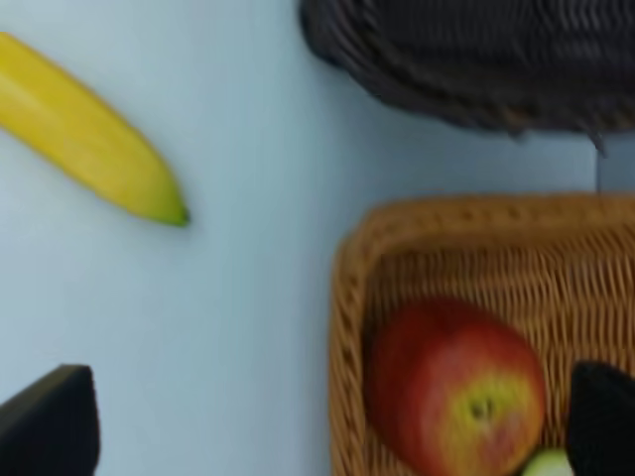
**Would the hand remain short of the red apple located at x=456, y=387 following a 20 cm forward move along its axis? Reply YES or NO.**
NO.

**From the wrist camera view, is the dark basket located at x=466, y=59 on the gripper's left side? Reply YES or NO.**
NO.

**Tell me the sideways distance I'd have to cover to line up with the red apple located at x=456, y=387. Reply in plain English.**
Taken left-right from the claw, the red apple located at x=456, y=387 is located 5.4 cm to the right.

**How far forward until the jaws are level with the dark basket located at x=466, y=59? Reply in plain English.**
Looking down the gripper's axis, the fingertips are behind the dark basket located at x=466, y=59 by 23.1 cm.

